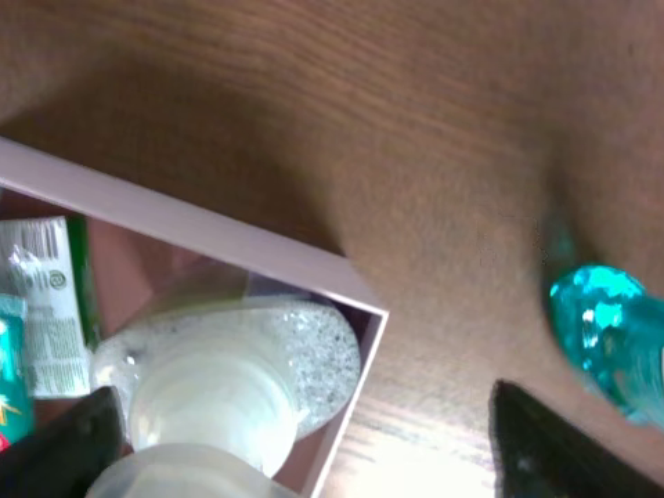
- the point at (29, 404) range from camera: 18.9 centimeters
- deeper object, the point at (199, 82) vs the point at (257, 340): The point at (199, 82)
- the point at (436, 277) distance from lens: 24.0 centimeters
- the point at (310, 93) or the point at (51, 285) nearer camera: The point at (51, 285)
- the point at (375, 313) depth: 14.3 centimeters
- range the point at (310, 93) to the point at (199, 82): 5.4 centimeters
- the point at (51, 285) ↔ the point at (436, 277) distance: 18.6 centimeters
